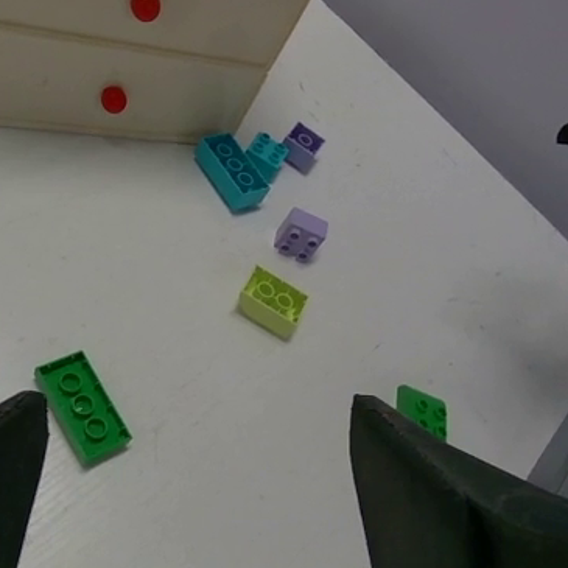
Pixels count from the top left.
Q: To correct an aim that landed on the lilac brick at (302, 231) when the red knob at (143, 2) was the target, which way in the image should it move, right or left?
A. right
B. left
A: B.
Q: Counting pixel rows from the top of the image, which of the lilac brick at (302, 231) or the red knob at (143, 2) has the lower row index?
A. the red knob
B. the lilac brick
A: A.
Q: Relative to the lilac brick at (302, 231), which way, left or right in the camera view, is the gripper's sideways misalignment?
A. right
B. left
A: B.
Q: Trimming the image upward from its lower edge, which of the red knob at (143, 2) or the lilac brick at (302, 231) is the last to be trimmed off?
A. the lilac brick
B. the red knob
A: B.
